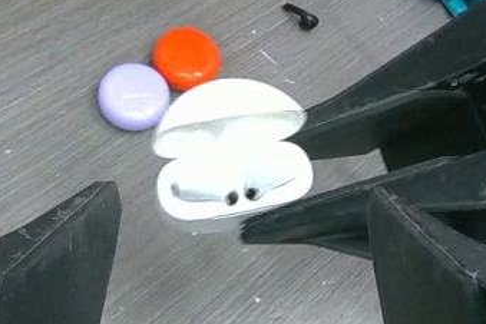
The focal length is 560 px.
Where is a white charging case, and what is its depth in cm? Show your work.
Location: (222, 134)
Endpoints: (220, 79), (239, 222)
Apparent size = sqrt((239 - 220)**2 + (222 - 79)**2) = 144 px
True size ~ 4.4 cm
Depth = focal length * true size / apparent size = 560 * 4.4 / 144 = 17.1 cm
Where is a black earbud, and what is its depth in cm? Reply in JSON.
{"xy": [308, 22], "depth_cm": 46.5}
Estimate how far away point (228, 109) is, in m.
0.165
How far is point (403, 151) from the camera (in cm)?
22.2
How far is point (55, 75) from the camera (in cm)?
39.4
